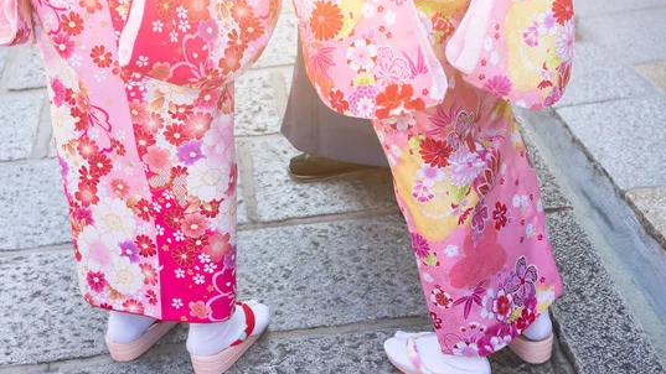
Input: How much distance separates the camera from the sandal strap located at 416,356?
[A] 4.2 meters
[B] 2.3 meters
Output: B
